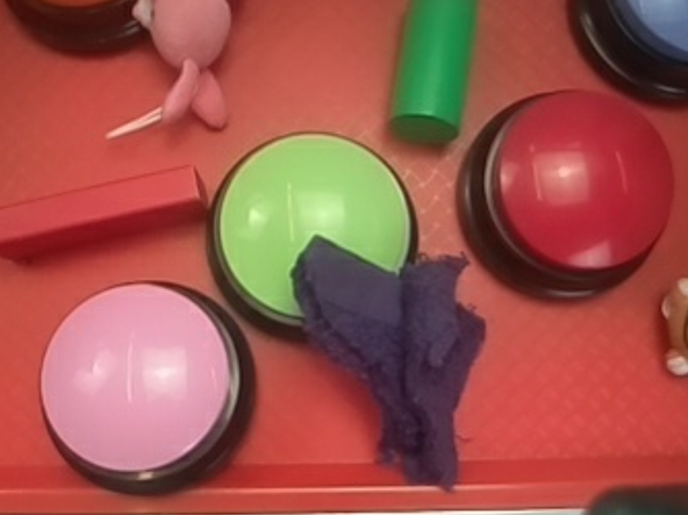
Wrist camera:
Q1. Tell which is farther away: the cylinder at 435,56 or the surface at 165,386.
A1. The cylinder at 435,56

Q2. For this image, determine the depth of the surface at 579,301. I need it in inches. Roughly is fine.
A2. 12 inches

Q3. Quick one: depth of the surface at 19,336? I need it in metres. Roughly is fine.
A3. 0.28 metres

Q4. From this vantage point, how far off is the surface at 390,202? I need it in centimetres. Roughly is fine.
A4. 27 centimetres

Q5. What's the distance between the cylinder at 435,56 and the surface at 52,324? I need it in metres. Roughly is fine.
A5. 0.19 metres

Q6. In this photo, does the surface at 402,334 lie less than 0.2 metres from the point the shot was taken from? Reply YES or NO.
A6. NO

